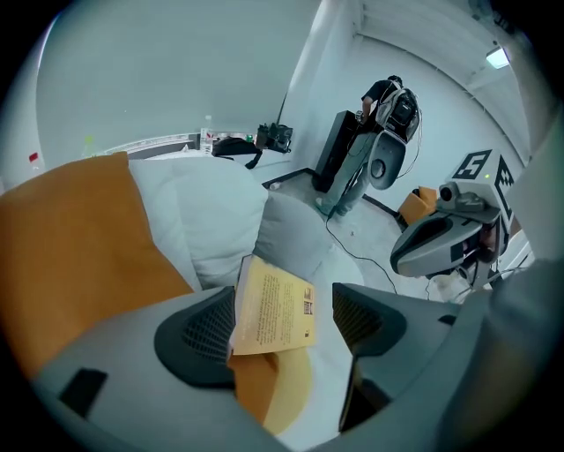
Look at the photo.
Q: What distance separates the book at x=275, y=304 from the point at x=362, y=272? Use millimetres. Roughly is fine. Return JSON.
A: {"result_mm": 887}
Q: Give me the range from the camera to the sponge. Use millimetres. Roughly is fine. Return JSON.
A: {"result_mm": null}
